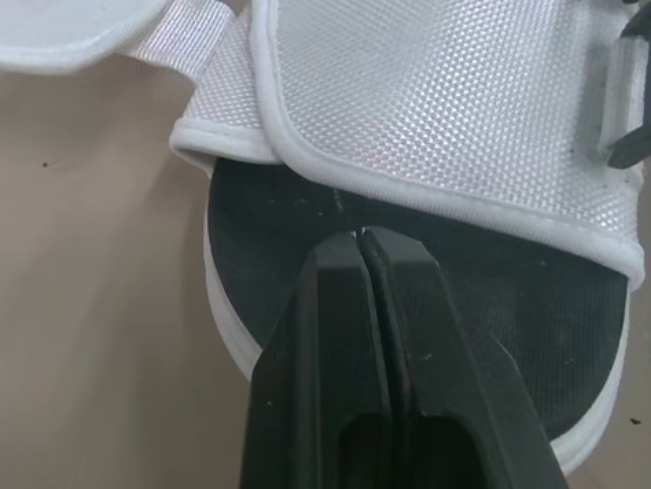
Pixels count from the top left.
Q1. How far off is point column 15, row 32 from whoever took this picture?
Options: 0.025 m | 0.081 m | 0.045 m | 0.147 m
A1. 0.147 m

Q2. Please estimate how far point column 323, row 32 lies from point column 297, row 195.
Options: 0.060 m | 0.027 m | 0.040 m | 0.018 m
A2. 0.040 m

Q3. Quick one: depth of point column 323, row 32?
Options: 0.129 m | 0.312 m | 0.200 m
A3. 0.129 m

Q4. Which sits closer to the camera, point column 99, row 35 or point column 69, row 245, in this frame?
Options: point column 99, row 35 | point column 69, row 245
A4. point column 99, row 35

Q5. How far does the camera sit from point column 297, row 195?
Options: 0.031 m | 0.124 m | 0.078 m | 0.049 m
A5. 0.124 m

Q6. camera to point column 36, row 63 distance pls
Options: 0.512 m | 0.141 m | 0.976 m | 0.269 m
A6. 0.141 m

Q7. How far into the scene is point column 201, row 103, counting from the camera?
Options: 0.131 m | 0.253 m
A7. 0.131 m

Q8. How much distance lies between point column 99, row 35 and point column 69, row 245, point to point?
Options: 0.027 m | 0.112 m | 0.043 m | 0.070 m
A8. 0.070 m

